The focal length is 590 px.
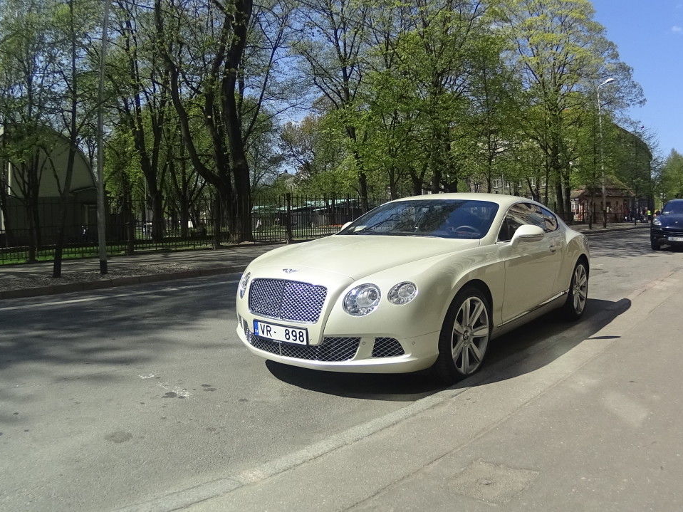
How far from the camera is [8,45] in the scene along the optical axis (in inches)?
553

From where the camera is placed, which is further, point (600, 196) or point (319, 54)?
point (600, 196)

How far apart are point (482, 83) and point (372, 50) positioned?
5416mm

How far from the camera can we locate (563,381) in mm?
4507

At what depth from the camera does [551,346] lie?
5749mm

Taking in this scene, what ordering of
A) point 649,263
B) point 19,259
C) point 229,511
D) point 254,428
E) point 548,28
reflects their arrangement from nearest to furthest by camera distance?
point 229,511
point 254,428
point 649,263
point 19,259
point 548,28

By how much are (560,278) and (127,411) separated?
4597 mm

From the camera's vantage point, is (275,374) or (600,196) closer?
(275,374)

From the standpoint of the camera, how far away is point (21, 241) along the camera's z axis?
72.6ft

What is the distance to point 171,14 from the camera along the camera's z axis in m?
18.7

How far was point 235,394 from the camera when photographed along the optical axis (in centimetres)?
461

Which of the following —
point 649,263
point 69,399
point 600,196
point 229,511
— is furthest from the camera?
point 600,196

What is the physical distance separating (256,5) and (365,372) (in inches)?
901

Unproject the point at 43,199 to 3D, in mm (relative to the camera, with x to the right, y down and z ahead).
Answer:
(-15089, -2860, 30684)

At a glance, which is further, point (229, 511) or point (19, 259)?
point (19, 259)

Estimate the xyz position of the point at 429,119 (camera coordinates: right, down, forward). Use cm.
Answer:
(374, -579, 2487)

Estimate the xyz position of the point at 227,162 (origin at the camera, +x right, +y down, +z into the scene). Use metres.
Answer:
(-4.84, -4.01, 25.37)

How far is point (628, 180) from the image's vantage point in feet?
171

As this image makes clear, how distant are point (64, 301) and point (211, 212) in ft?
51.6

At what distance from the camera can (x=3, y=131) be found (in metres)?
15.5

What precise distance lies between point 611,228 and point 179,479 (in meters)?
47.3

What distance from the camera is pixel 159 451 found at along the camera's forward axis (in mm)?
3589

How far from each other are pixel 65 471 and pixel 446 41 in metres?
25.2
